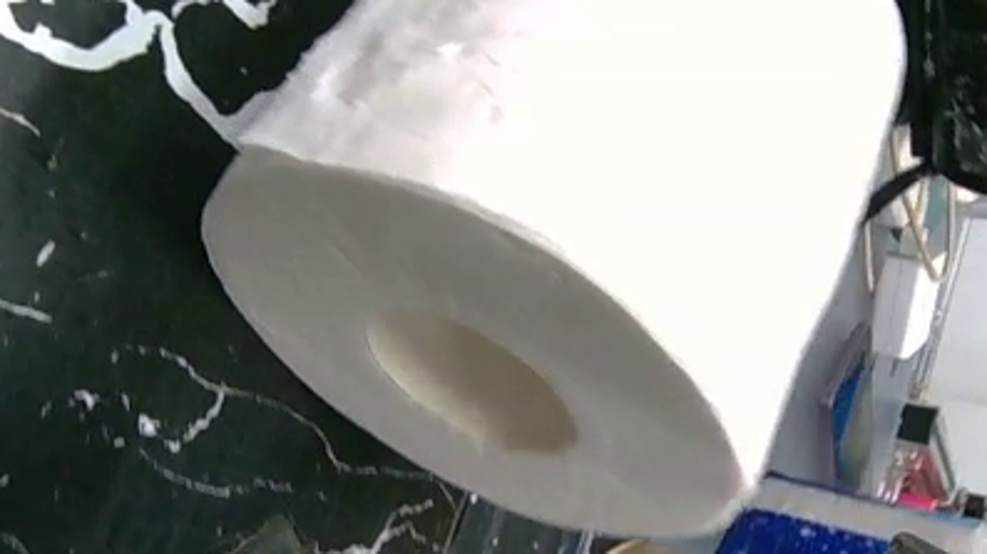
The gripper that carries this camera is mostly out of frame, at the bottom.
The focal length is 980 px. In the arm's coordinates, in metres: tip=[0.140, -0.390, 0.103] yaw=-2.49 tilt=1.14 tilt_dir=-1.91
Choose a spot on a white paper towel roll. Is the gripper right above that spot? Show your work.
White paper towel roll: pixel (538, 219)
Going straight down, the gripper lands at: (198, 449)
Gap right in the picture ≈ -0.005 m (measured parallel to the ground, though from here the point appears right of the landing spot)
Gap up in the picture ≈ 0.051 m
Picture right, in the arm's axes = (cos(yaw), sin(yaw)) = (cos(-2.49), sin(-2.49)) = (-0.795, -0.606)
Picture up, in the arm's axes = (-sin(yaw), cos(yaw)) = (0.606, -0.795)
Move = gap right × picture right + gap up × picture up = -0.005 × (-0.795, -0.606) + 0.051 × (0.606, -0.795) = (0.035, -0.038) m
New position = tip + move = (0.140, -0.390) + (0.035, -0.038) = (0.175, -0.428) m
Distance to move = √(0.035² + (-0.038)²) = 0.052 m
Lined up (within 0.02 m)? 0.052 ≥ 0.02, so no
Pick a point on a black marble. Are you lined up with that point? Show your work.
Black marble: pixel (60, 3)
Going straight down, the gripper lands at: (198, 449)
Gap right in the picture ≈ -0.013 m
Gap up in the picture ≈ 0.079 m
Picture right, in the arm's axes = (cos(yaw), sin(yaw)) = (cos(-2.49), sin(-2.49)) = (-0.795, -0.606)
Picture up, in the arm's axes = (-sin(yaw), cos(yaw)) = (0.606, -0.795)
Move = gap right × picture right + gap up × picture up = -0.013 × (-0.795, -0.606) + 0.079 × (0.606, -0.795) = (0.058, -0.055) m
New position = tip + move = (0.140, -0.390) + (0.058, -0.055) = (0.198, -0.445) m
Distance to move = √(0.058² + (-0.055)²) = 0.080 m
Lined up (within 0.02 m)? 0.080 ≥ 0.02, so no
